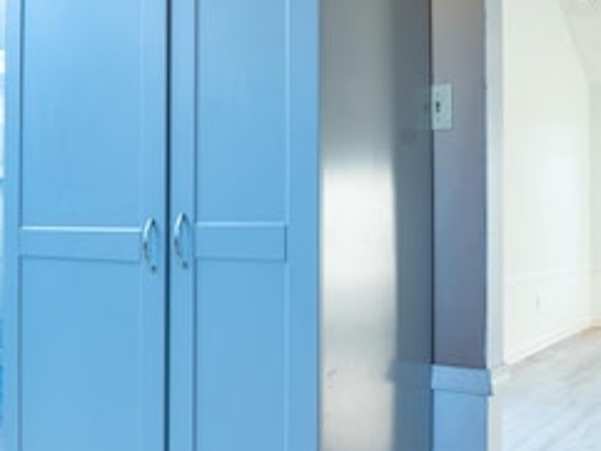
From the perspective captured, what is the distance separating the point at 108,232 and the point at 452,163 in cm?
93

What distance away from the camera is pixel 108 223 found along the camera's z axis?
1902 mm

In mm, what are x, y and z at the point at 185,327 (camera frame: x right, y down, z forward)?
(-281, 245, 1752)

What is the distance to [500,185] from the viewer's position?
2.09m

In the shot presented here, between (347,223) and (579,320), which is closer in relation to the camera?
(347,223)

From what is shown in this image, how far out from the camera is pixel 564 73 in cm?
765

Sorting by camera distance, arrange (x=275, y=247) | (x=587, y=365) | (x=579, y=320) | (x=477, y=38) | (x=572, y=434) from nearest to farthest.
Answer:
(x=275, y=247), (x=477, y=38), (x=572, y=434), (x=587, y=365), (x=579, y=320)

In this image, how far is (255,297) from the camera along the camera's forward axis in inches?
65.4

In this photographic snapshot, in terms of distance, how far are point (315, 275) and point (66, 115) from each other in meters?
0.89

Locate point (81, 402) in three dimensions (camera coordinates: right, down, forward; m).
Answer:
(-0.60, 0.48, 1.95)

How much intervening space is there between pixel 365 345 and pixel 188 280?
0.44 metres

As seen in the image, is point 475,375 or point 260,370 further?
point 475,375

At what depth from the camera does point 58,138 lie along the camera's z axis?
200cm

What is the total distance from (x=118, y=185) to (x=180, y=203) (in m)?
0.23

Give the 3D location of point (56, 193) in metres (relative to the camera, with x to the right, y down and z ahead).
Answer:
(-0.69, -0.09, 2.01)

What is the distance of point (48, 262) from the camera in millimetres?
2026

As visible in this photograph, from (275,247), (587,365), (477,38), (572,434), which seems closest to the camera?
(275,247)

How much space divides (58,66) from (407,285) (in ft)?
3.68

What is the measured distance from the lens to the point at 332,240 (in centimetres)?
162

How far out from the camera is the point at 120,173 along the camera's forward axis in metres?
1.88

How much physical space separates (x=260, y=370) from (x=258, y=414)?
10 cm

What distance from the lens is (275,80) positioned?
163 centimetres
